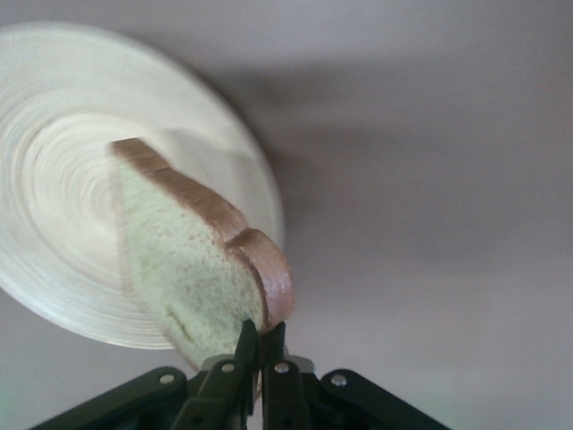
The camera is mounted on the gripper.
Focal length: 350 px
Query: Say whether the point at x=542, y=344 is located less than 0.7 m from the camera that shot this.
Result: Yes.
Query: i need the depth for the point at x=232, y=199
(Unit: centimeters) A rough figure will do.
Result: 29 cm.
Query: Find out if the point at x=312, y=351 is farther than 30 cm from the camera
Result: Yes.
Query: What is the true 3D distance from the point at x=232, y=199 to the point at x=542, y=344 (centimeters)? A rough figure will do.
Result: 38 cm.
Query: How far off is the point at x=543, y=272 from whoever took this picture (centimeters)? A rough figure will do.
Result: 34 cm.
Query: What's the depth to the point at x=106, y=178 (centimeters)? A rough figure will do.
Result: 31 cm.
